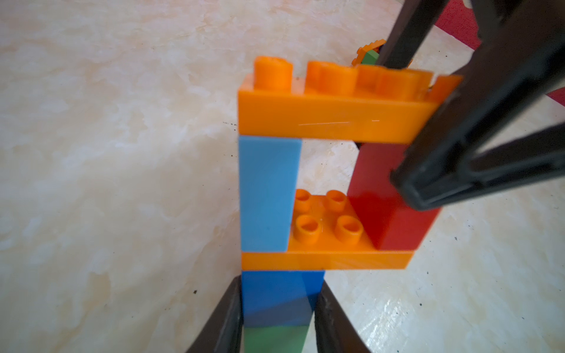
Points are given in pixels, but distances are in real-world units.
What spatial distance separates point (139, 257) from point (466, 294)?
26.0 cm

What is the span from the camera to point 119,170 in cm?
16.5

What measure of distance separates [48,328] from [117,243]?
0.160ft

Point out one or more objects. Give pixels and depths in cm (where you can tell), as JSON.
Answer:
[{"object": "green brick", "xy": [275, 339], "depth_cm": 9.1}, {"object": "red brick", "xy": [385, 214]}, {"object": "light blue brick", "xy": [265, 196]}, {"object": "top orange brick", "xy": [333, 119]}]

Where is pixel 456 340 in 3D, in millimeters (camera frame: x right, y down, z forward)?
(133, 118, 148)

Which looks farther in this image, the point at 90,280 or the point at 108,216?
the point at 108,216

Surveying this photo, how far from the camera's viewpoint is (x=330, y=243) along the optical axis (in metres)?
0.06

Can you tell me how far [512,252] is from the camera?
196 mm

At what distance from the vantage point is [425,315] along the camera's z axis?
0.15m

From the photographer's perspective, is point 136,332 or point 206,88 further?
point 206,88

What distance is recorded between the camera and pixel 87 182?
155mm

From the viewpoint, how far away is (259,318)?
82mm

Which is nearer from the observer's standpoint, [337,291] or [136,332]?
[136,332]

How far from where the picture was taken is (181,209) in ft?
0.52

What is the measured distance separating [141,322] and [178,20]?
0.35 m

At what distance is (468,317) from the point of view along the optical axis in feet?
0.52

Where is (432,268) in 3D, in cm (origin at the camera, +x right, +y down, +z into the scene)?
(13.4, 7.8, 17.2)

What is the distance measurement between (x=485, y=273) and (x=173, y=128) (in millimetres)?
319
